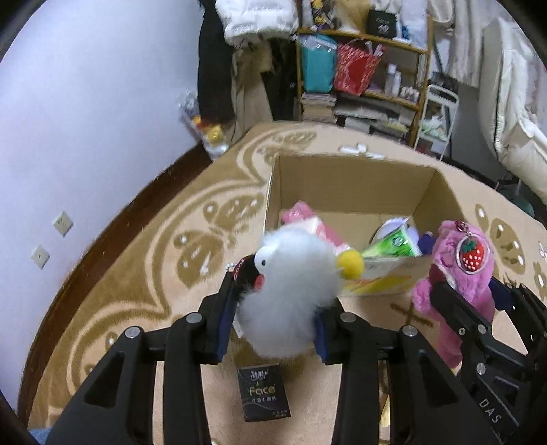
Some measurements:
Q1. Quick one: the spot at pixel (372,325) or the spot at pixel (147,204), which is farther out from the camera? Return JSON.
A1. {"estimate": "spot at pixel (147,204)"}

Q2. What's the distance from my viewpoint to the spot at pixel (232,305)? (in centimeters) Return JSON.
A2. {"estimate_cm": 9.0}

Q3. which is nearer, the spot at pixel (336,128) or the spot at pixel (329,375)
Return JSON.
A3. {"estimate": "spot at pixel (329,375)"}

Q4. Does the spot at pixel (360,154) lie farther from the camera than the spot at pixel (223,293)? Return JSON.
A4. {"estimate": true}

